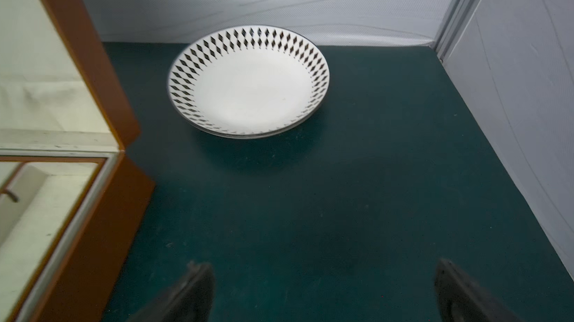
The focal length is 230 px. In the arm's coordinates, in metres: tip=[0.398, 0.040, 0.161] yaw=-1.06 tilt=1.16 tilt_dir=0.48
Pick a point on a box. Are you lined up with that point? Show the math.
Box: at (87, 231)
Going straight down, the gripper lands at: (307, 318)
Gap right in the image ≈ -0.168 m
Gap up in the image ≈ 0.042 m
Image right, in the arm's axes = (cos(yaw), sin(yaw)) = (cos(-1.06), sin(-1.06)) = (0.489, -0.872)
Image up, in the arm's axes = (-sin(yaw), cos(yaw)) = (0.872, 0.489)
Move = gap right · image right + gap up · image up = -0.168 · (0.489, -0.872) + 0.042 · (0.872, 0.489) = (-0.046, 0.167) m
Target = tip + move = (0.398, 0.040) + (-0.046, 0.167) = (0.352, 0.207) m
Length of the move = √((-0.046)² + 0.167²) = 0.173 m
Lined up (within 0.02 m)? 0.173 ≥ 0.02, so no
